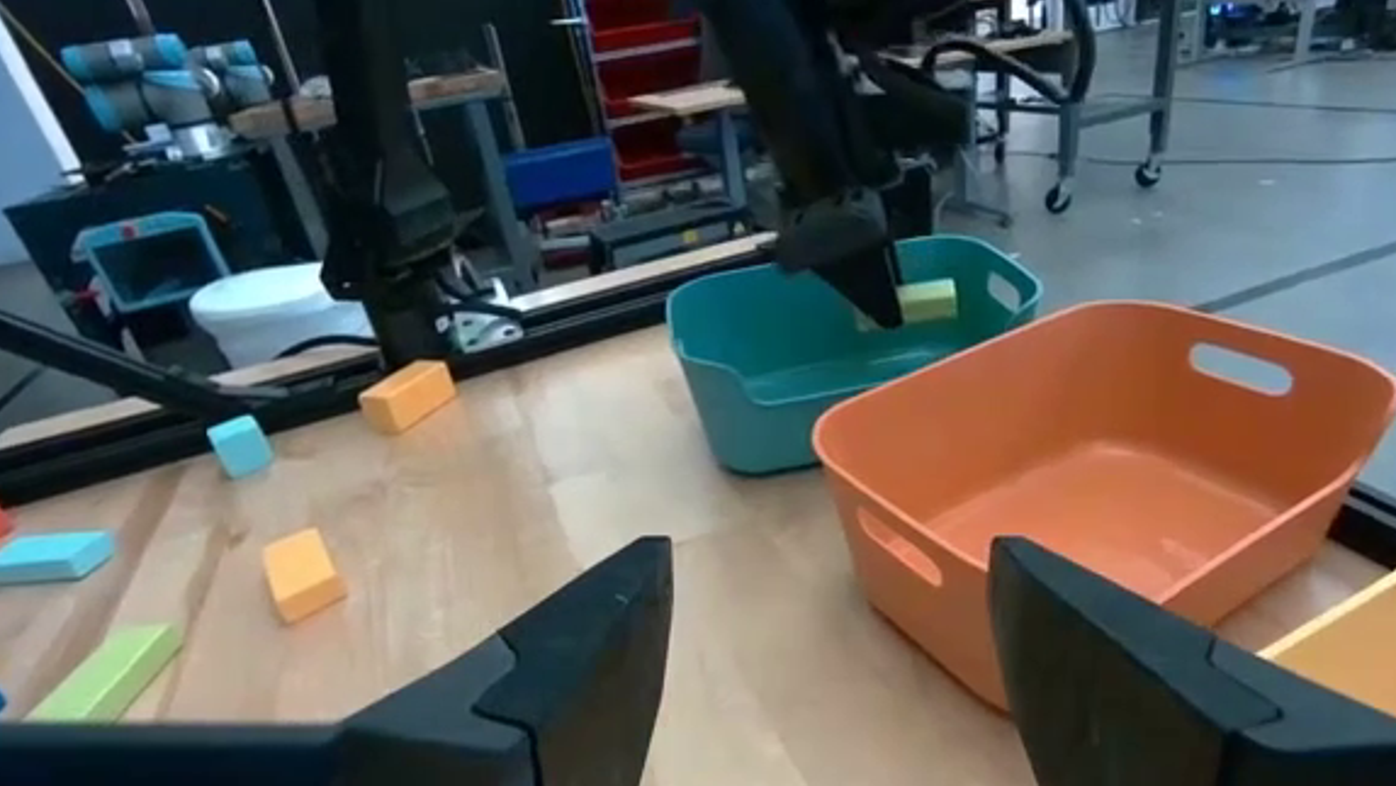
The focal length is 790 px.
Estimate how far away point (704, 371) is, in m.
0.422
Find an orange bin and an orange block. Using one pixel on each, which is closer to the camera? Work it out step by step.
Orange bin: pixel (1149, 434), depth ≈ 40.1 cm
Orange block: pixel (414, 390), depth ≈ 57.5 cm
Comparison: 40.1 < 57.5
Answer: orange bin
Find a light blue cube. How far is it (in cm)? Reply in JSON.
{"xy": [241, 441], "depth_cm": 53.7}
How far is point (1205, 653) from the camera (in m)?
0.071
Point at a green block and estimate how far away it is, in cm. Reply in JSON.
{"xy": [105, 682], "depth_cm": 34.8}
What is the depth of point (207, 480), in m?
0.543
